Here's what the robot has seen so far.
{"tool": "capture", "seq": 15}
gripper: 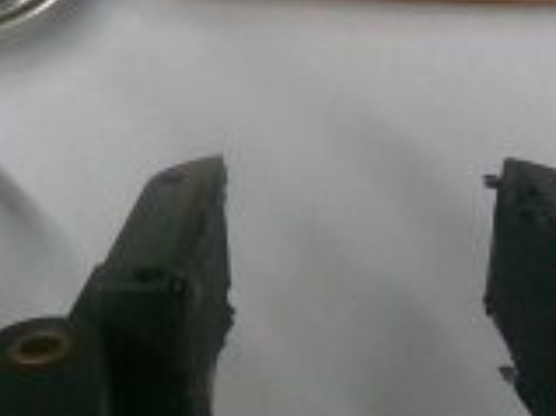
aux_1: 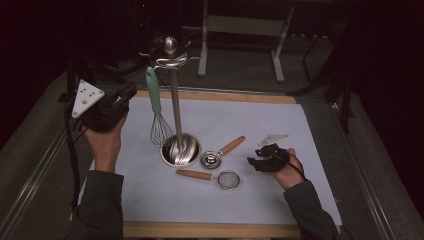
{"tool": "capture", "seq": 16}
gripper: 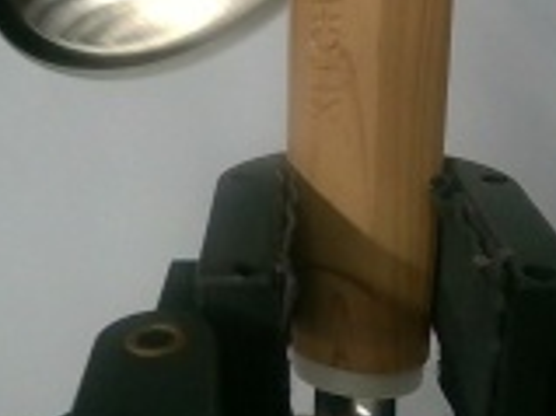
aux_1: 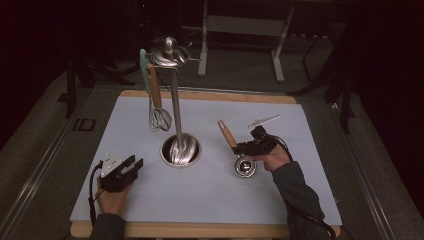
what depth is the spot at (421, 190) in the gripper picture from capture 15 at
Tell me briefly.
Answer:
179 millimetres or so.
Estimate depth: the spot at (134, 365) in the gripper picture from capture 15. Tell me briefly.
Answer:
Maybe 76 millimetres.
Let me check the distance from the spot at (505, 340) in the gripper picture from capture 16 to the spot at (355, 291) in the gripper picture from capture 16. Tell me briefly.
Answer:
Best guess: 24 millimetres.
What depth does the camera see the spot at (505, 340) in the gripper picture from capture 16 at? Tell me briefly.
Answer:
Somewhere near 75 millimetres.
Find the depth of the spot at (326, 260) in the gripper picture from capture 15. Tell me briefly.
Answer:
Maybe 172 millimetres.
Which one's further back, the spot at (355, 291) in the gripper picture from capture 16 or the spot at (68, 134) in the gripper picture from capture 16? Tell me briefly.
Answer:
The spot at (68, 134) in the gripper picture from capture 16.
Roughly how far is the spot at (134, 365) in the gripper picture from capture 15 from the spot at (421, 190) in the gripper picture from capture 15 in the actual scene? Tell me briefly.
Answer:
116 millimetres
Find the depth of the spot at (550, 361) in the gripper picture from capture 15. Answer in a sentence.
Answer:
It's roughly 84 millimetres from the lens.
